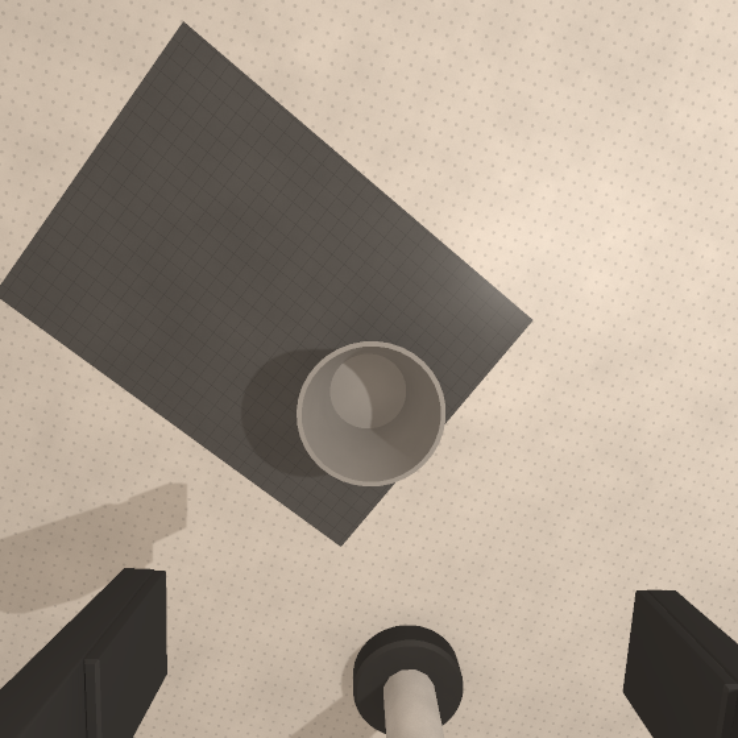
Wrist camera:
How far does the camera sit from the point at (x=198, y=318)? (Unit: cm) It's roughly 35.4 centimetres from the lens.
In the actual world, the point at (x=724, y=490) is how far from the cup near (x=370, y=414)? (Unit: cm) It comes to 29.5 centimetres.
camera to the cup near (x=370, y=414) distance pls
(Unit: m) About 0.366 metres from the camera.
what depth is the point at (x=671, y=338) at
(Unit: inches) Roughly 14.5 inches from the viewpoint.
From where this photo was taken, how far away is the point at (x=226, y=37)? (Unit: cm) 32.6 centimetres.
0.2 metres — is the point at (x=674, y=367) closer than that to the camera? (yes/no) no
